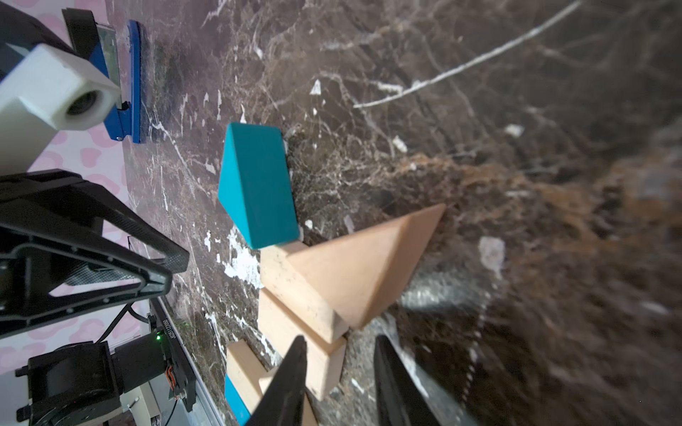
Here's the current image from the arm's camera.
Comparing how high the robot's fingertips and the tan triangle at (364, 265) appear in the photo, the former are lower.
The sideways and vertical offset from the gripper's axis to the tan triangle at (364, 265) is 1 centimetre to the right and 4 centimetres up.
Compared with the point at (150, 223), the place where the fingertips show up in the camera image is lower.
